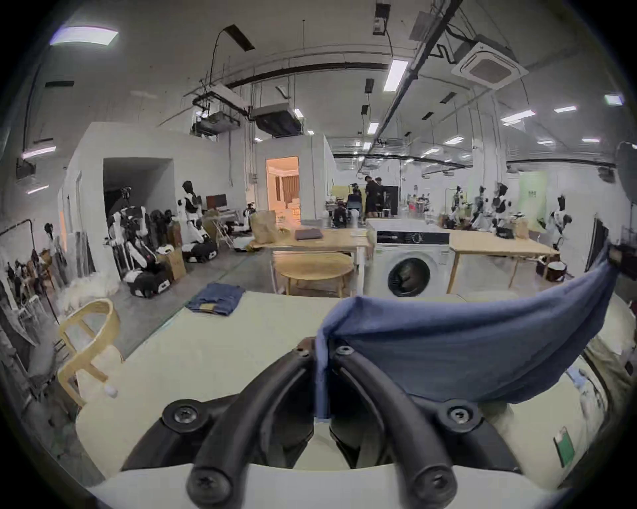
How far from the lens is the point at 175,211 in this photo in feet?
12.056

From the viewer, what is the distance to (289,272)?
1641mm

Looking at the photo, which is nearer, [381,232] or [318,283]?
[381,232]

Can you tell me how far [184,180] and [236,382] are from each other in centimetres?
511.1

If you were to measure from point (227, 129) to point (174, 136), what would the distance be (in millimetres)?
1829

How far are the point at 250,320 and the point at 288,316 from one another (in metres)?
0.168

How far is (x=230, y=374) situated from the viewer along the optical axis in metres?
0.479

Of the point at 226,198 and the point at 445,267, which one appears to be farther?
the point at 226,198

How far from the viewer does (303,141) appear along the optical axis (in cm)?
539.4

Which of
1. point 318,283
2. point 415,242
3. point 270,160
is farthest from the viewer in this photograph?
point 270,160

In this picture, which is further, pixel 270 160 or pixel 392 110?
pixel 270 160

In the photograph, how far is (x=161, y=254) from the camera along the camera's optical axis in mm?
2181

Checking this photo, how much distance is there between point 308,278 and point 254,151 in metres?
5.778

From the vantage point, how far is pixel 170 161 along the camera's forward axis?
3.289 m

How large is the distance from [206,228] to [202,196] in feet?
4.033

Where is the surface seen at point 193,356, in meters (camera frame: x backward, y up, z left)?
(-0.524, -0.368, 0.456)

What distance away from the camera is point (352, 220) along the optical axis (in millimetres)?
2599

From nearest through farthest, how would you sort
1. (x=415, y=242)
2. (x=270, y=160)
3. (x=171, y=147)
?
(x=415, y=242)
(x=171, y=147)
(x=270, y=160)

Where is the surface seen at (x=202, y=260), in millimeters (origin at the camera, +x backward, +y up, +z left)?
(-3079, -96, 2161)

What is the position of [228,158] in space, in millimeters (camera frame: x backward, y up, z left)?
(-5061, 3082, 2861)

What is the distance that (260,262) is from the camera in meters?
3.091

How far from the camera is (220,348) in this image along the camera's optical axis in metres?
0.586

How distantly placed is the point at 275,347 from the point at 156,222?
14.445ft
